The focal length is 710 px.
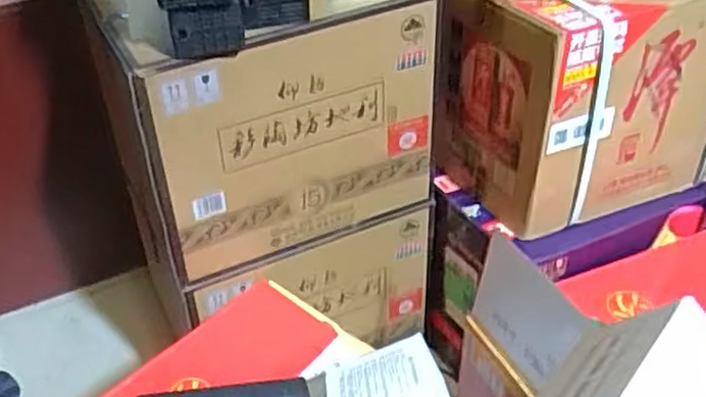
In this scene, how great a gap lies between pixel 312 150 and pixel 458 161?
0.24m

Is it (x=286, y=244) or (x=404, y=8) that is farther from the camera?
(x=286, y=244)

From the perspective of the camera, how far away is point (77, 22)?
1.02 m

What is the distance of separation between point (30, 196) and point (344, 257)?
0.58 metres

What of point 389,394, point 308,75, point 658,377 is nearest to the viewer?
point 658,377

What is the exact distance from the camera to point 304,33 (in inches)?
31.18

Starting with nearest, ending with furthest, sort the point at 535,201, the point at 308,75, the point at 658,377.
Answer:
the point at 658,377, the point at 308,75, the point at 535,201

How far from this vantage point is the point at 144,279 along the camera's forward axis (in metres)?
1.32

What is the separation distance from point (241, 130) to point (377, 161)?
0.21 meters

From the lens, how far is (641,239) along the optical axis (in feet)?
3.25

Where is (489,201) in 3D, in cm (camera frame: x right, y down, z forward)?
(18.0, 0.4, 99.1)

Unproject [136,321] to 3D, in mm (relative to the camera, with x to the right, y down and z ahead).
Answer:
(-406, 231, 1286)

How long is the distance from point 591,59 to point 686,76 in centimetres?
16.0

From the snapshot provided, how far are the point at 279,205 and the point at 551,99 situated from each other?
13.73 inches

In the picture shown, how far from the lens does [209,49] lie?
73.8cm

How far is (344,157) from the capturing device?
91.8 cm

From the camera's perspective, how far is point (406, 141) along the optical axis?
0.96 m

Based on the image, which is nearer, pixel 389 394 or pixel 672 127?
pixel 389 394

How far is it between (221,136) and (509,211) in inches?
15.55

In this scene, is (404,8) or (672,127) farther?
(672,127)

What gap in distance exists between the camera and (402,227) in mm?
1041

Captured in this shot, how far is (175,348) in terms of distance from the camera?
2.916 ft

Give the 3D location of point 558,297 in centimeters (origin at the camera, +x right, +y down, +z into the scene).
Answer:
(21.6, 10.5, 79.2)
